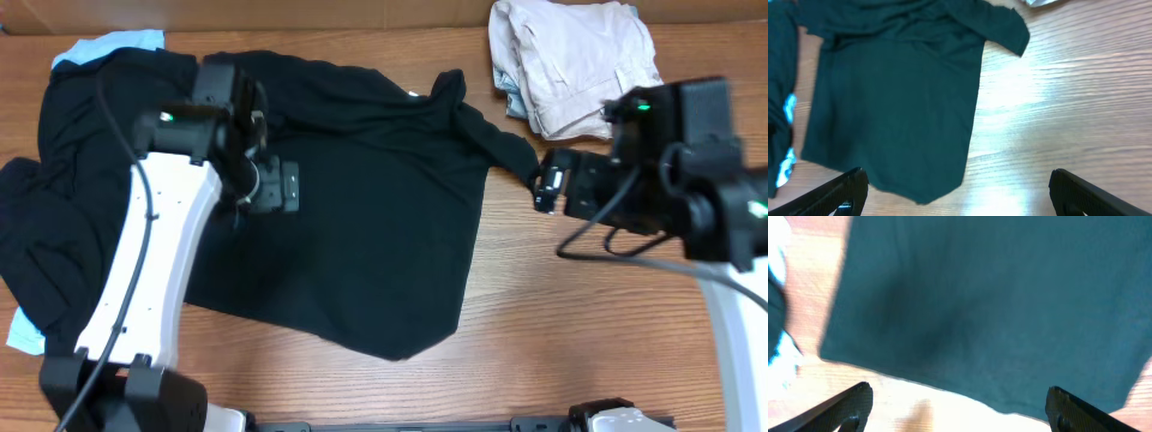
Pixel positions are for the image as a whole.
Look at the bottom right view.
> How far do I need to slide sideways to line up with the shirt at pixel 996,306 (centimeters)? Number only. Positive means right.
+5.2
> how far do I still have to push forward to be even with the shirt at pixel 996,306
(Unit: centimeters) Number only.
19.3
